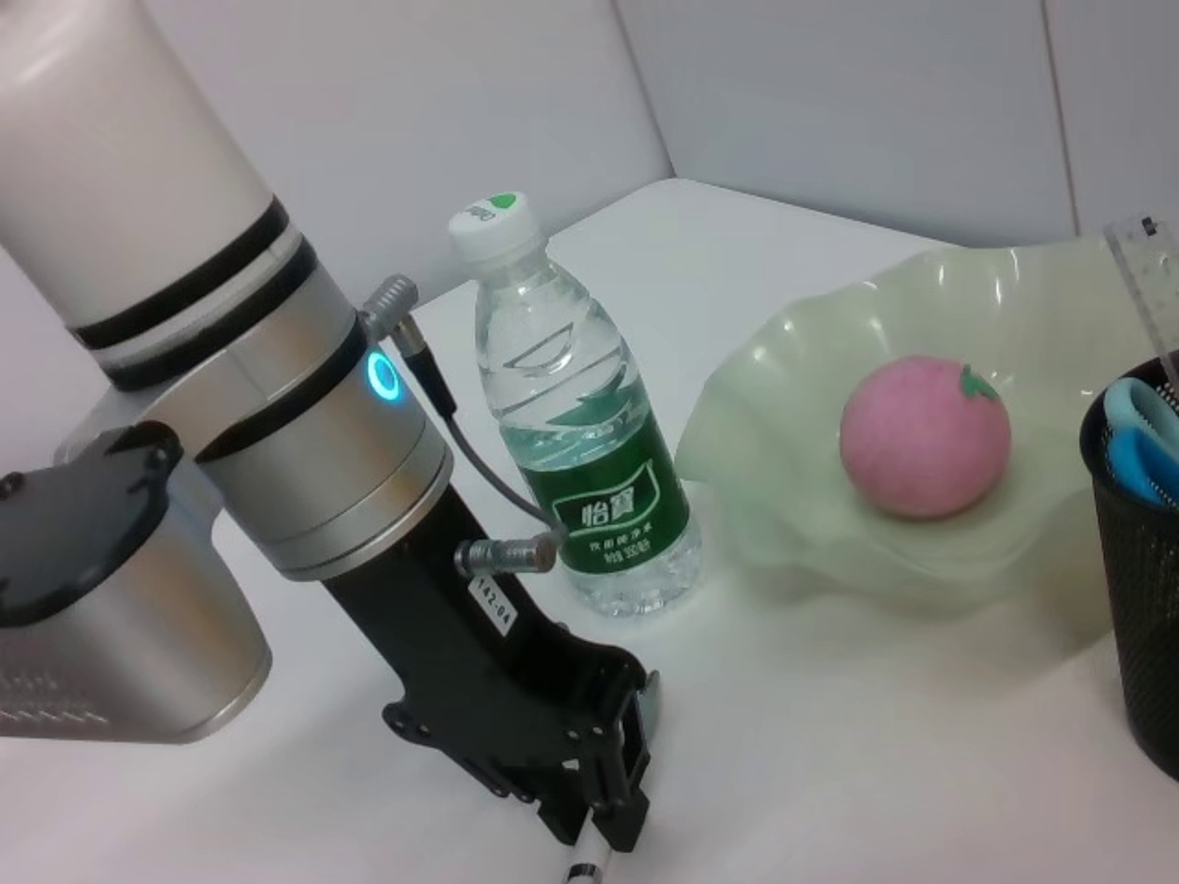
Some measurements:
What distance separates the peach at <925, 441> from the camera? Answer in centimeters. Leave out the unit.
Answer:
41.9
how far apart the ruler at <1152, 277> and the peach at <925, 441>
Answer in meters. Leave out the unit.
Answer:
0.129
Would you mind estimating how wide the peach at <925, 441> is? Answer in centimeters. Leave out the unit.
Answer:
6.3
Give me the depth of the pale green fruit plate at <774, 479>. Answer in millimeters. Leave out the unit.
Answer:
469
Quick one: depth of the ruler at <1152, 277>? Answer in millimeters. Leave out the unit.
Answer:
301
